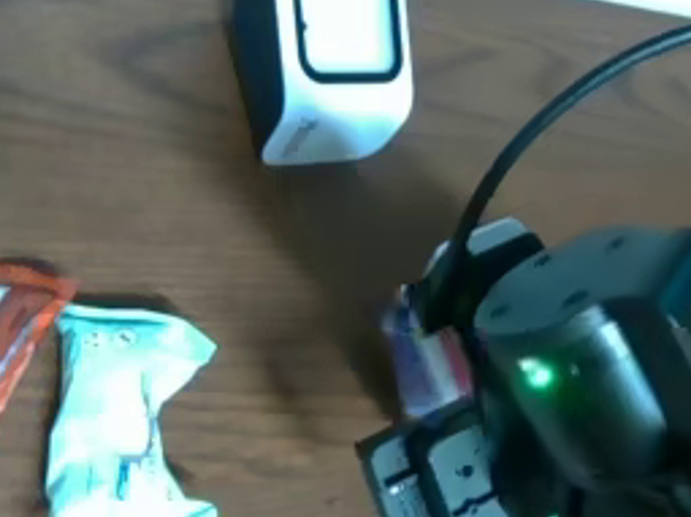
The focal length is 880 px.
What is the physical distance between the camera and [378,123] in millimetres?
523

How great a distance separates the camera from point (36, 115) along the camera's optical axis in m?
0.469

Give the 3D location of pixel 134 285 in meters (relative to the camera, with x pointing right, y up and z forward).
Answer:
(-0.113, -0.015, 0.466)

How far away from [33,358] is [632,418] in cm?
29.9

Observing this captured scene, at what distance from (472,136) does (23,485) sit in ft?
1.258

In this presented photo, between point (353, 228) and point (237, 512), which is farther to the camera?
point (353, 228)

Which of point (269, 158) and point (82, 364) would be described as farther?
point (269, 158)

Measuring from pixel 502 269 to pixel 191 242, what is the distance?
21.0 centimetres

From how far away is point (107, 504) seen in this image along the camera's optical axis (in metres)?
0.385

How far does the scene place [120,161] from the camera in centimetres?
48.6

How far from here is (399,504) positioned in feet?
1.171

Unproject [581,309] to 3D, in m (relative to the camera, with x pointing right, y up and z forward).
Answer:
(0.062, -0.014, 0.235)

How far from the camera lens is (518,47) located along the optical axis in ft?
2.257

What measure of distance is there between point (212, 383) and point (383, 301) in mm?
127

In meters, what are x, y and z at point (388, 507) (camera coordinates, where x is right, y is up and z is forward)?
(0.018, -0.102, 0.355)

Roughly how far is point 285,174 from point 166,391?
0.170m

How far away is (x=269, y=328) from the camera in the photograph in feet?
1.637

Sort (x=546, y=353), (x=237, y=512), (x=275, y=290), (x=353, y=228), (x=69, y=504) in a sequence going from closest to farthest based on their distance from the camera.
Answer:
(x=546, y=353) → (x=69, y=504) → (x=237, y=512) → (x=275, y=290) → (x=353, y=228)

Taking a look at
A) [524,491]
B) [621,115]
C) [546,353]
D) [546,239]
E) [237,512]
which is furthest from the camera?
[621,115]

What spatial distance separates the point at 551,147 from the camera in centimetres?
67.1

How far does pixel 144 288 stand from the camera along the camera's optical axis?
469 mm

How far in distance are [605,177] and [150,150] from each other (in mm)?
368

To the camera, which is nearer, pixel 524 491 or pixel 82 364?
pixel 524 491
